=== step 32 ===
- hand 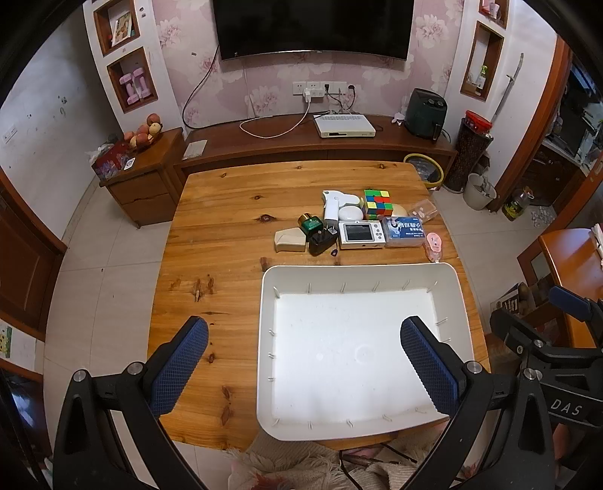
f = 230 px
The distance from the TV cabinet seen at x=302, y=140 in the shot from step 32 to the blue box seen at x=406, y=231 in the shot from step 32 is 925 mm.
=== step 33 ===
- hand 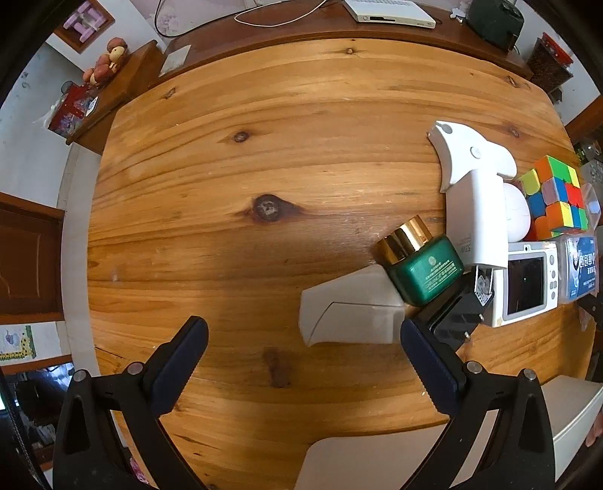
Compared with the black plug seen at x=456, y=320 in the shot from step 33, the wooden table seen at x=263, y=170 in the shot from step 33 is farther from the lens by 60 mm.
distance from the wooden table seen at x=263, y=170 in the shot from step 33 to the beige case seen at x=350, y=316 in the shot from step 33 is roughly 116 mm
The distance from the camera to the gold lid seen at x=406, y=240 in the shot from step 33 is 111 mm.
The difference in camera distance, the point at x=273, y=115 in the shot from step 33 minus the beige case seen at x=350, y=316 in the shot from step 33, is 45 mm.
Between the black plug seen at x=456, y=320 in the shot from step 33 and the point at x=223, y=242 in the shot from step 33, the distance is 156 mm.
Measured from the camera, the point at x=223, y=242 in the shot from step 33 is 158 mm away.
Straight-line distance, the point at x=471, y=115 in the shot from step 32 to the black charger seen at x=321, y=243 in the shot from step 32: 1432 mm.
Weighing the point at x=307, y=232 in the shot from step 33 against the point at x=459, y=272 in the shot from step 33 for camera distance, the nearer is the point at x=459, y=272 in the shot from step 33.
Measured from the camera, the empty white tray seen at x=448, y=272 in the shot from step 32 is 331 mm away.
